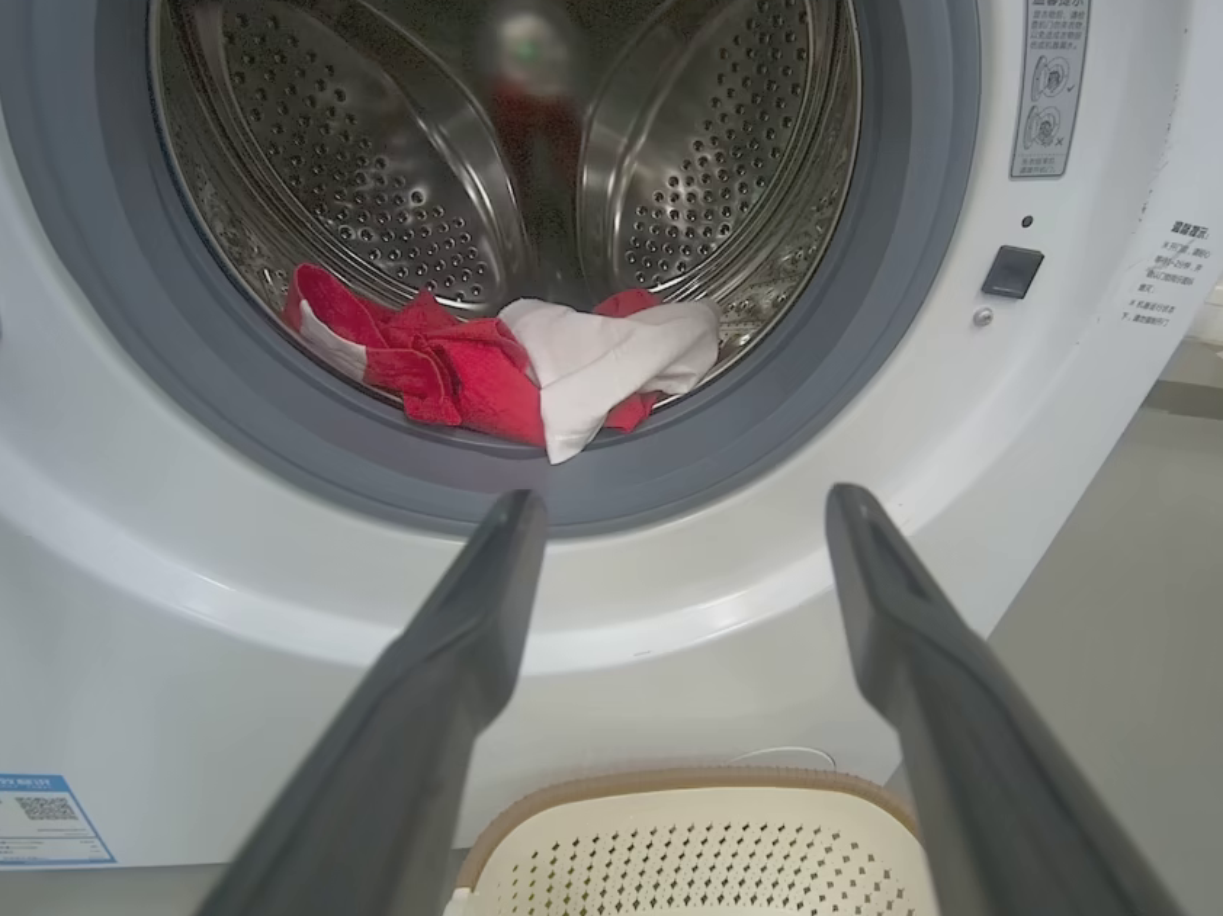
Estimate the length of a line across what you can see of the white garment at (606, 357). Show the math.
Actual span: about 11.2 cm
Edges: (536, 382), (716, 319)
Span in pixels = sqrt((716 - 536)^2 + (382 - 319)^2) = 191 px
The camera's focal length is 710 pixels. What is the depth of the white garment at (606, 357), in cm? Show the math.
Distance from the camera = focal length * actual span / span in pixels = 710 * 11.2 / 191 = 41.6 cm
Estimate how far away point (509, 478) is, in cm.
35.8
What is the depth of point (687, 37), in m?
0.503
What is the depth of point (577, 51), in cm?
51.0
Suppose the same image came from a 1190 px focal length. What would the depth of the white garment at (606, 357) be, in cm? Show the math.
Distance from the camera = focal length * actual span / span in pixels = 1190 * 11.2 / 191 = 69.8 cm
